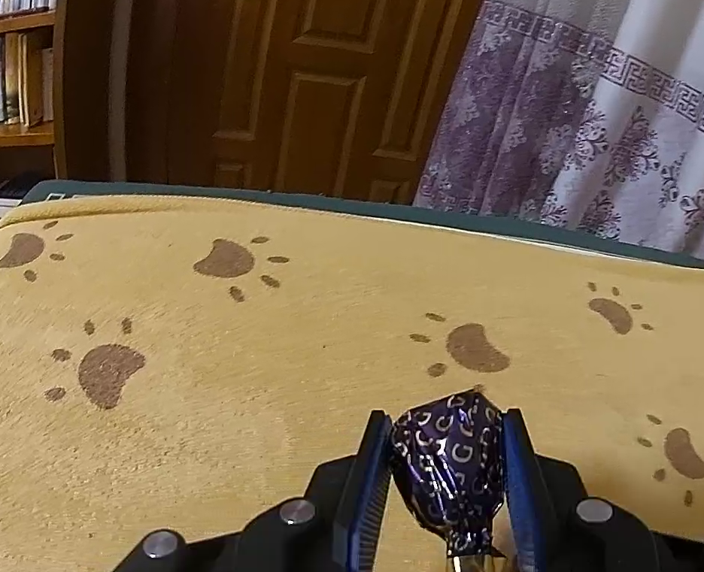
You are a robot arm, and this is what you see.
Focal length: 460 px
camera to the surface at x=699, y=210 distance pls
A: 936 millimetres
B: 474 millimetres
B

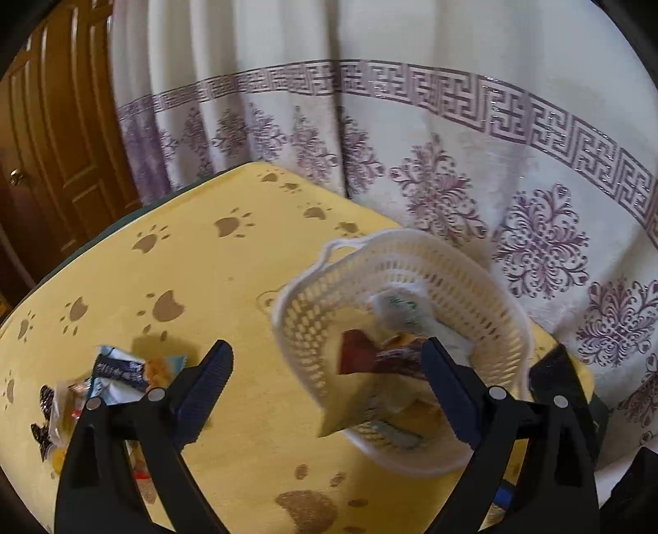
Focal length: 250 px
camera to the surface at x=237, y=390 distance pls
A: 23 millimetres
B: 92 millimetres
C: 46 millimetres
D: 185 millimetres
D

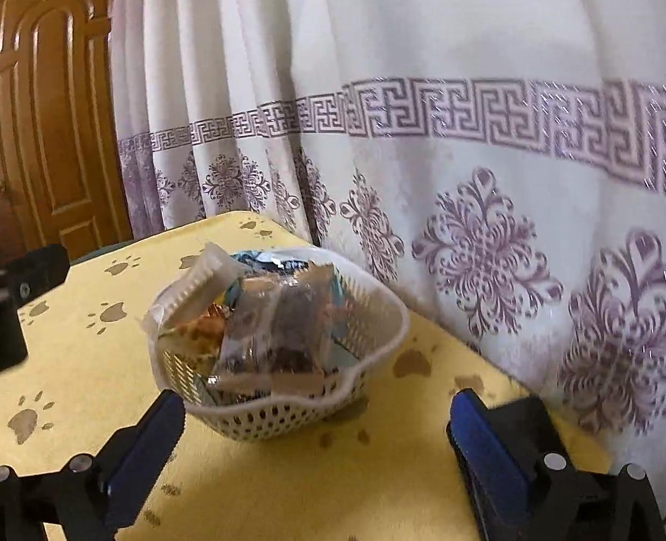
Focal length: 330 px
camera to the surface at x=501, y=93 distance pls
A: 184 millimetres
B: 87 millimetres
A

